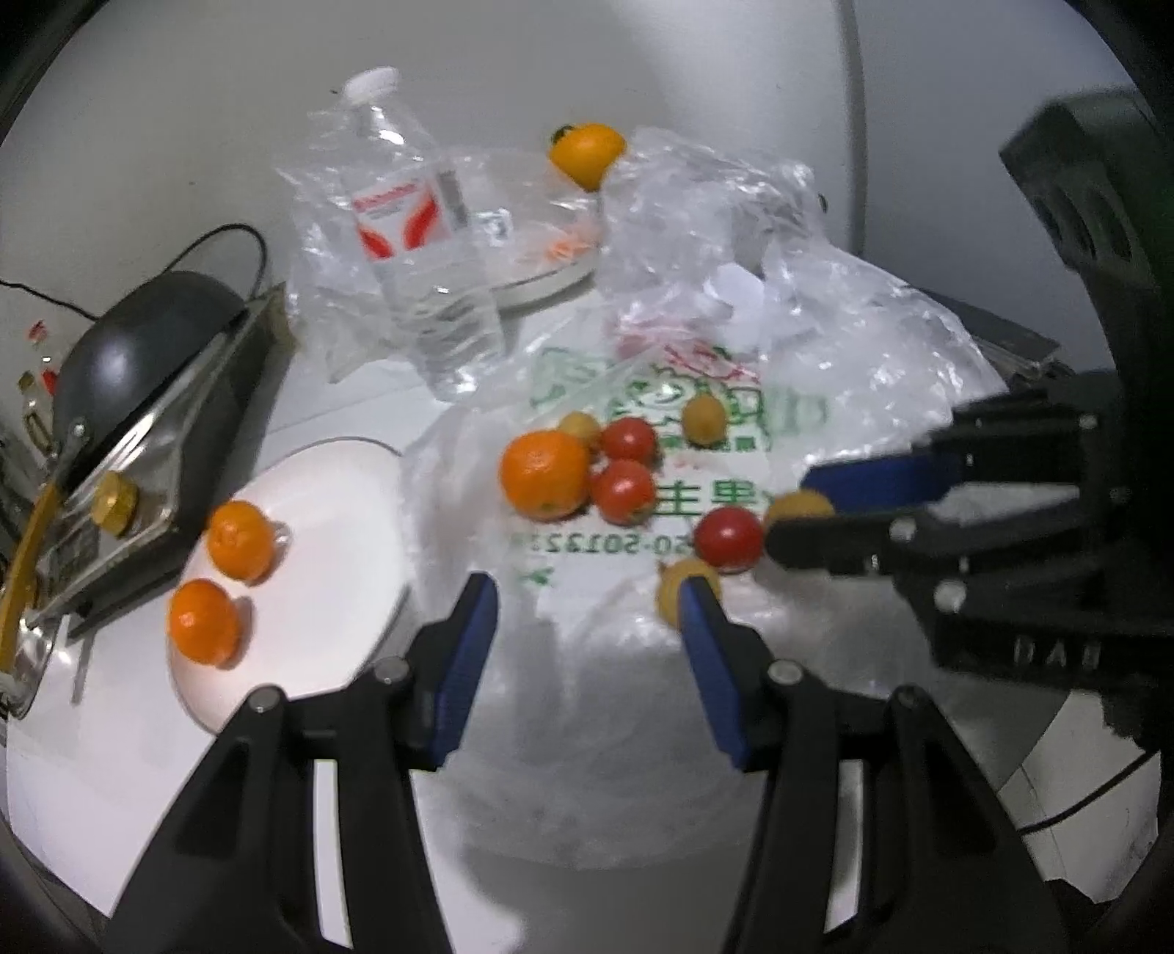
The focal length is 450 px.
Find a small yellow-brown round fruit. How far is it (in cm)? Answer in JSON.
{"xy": [703, 419], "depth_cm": 21.2}
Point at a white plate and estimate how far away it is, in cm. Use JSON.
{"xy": [332, 597], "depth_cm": 19.0}
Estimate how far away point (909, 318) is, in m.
0.195
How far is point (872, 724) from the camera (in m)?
0.062
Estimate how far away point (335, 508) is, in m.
0.229
